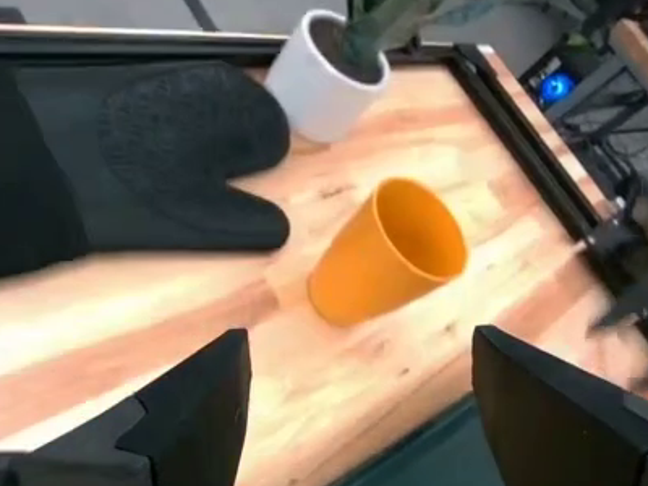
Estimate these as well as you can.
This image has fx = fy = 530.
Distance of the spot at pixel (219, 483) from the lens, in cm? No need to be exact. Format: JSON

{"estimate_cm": 8}

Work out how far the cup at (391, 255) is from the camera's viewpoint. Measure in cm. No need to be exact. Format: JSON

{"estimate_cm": 32}

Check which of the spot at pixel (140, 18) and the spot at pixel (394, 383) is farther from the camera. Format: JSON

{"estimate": "spot at pixel (140, 18)"}

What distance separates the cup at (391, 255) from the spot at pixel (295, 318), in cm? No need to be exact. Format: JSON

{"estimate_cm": 10}

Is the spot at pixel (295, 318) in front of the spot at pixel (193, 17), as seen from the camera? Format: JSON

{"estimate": true}

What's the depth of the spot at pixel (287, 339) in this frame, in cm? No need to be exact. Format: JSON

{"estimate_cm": 37}

